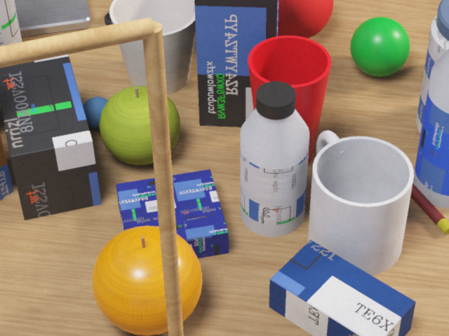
**Determine the additional camera distance of the ball @ (380, 46) over the point at (266, 169). Report lengths in mm. A rough figure will do. Tell me briefly.**
159 mm behind.

**If I drew a straight line from the point at (273, 231) to the point at (81, 292), how long would it be, in mm? A rough figure will do. Tell me briefly.**
Straight line: 163 mm.

**Say how far the cup @ (172, 40) is from the box @ (337, 297). Report lengths in mm. A rough figure will do. Tell me briefly.**
Straight line: 296 mm.

**Let me check the distance from the point at (107, 217) to the mug @ (360, 183). Report lengths in mm. A rough figure will do. Tell me briefly.**
It comes to 213 mm.

**Range to the mug @ (360, 183), in mm? A rough figure will do. Tell me briefly.**
I'd say 831 mm.

